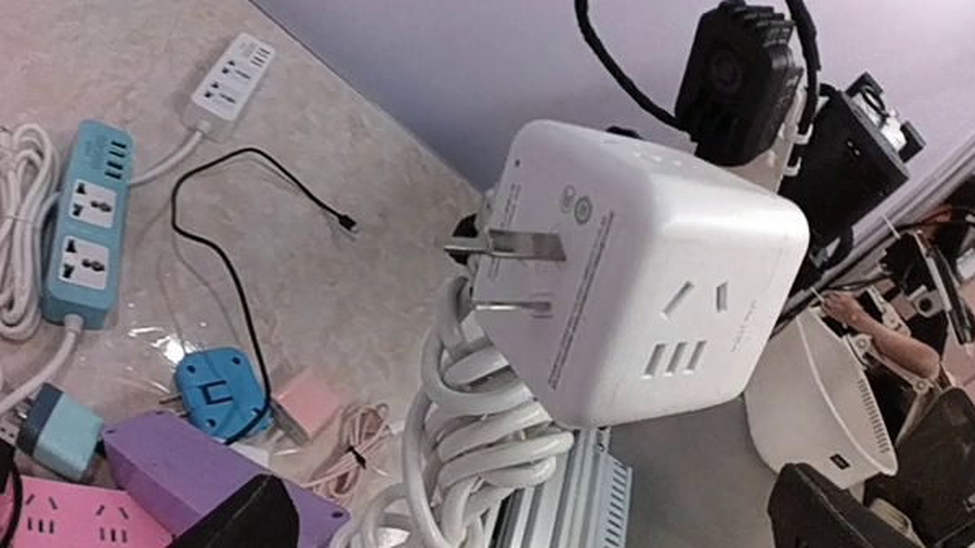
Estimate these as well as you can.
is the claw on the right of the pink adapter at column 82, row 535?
yes
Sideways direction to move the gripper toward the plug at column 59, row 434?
left
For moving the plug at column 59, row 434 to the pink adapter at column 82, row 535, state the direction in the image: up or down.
down
